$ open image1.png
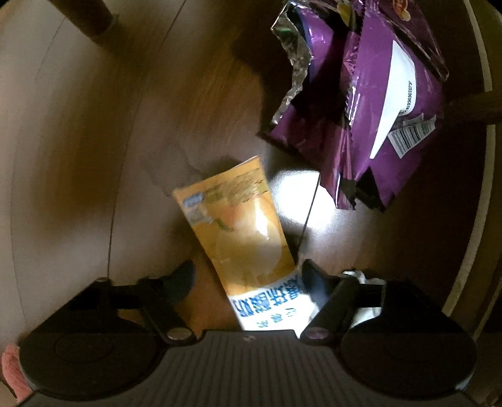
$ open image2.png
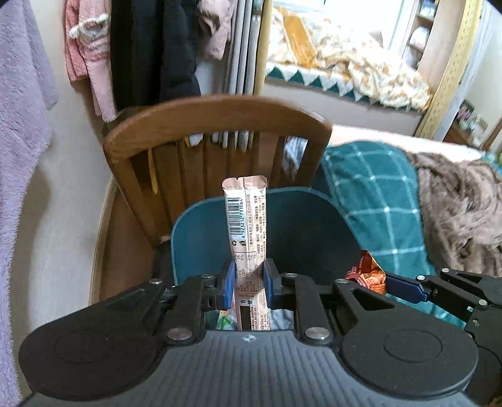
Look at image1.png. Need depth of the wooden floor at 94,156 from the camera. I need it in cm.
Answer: 13.1
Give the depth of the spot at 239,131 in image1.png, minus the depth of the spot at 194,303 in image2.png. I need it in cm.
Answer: 6.0
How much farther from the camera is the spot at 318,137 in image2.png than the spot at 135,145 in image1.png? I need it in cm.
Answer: 31.5
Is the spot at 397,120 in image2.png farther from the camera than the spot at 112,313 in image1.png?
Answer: yes
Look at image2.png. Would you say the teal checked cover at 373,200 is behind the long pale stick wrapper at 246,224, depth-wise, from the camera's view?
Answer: yes
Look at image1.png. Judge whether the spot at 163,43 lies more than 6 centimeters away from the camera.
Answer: yes
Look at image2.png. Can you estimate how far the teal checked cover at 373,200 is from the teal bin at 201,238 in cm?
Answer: 41.2
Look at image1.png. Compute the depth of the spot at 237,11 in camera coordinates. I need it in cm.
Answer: 12.0
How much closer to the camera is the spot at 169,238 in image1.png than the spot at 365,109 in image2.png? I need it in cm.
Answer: 136.0
